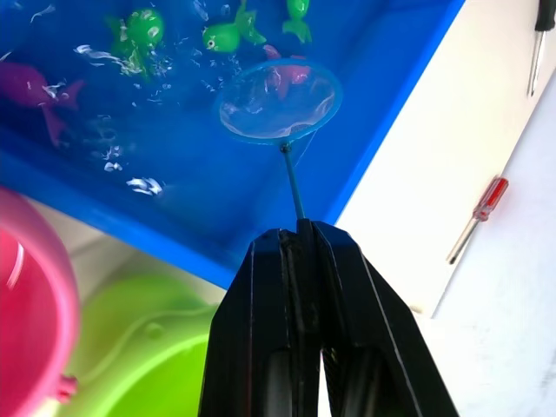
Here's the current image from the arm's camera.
Input: Estimate the real-world distance between the pink fish at (287, 76) and the spot at pixel (186, 98). Tell me briefly.
Output: ~59 mm
Input: Tell me how far into the scene the pink fish at (287, 76) sits, measured from the camera. Tell me briefly.
Output: The depth is 189 mm.
Input: Kindly provide the distance between the spot at pixel (66, 112) and the spot at pixel (151, 365). Tell me briefly.
Output: approx 121 mm
Input: Which object has the greater depth, the spot at pixel (66, 112) or the spot at pixel (186, 98)? Tell me briefly.
Output: The spot at pixel (186, 98), I'd say.
Input: What's the depth to the spot at pixel (194, 26)? Tell me briefly.
Output: Roughly 186 mm from the viewpoint.
Input: Which would the camera see as farther away: the spot at pixel (151, 365) or the spot at pixel (78, 168)? Tell me briefly.
Output: the spot at pixel (78, 168)
Input: What's the depth to the spot at pixel (67, 127)? Tell me briefly.
Output: Its depth is about 161 mm.
